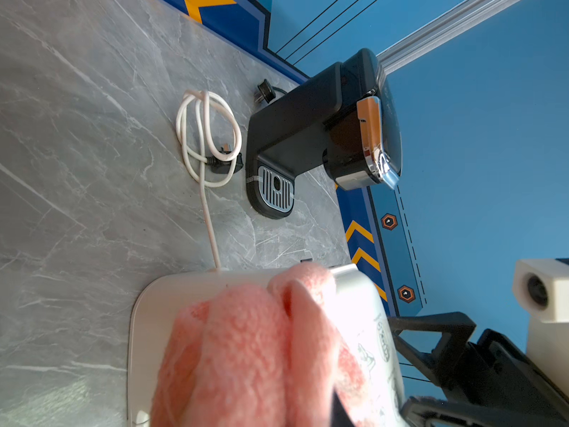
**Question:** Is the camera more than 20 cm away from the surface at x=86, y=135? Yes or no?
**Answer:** Yes

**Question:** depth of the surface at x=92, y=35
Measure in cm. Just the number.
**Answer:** 27.5

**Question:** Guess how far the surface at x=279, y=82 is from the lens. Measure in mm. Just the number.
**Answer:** 592

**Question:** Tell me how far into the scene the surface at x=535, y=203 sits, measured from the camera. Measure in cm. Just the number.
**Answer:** 54.3

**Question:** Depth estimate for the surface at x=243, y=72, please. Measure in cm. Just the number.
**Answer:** 48.8

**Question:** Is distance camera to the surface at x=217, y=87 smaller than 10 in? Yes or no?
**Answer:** No

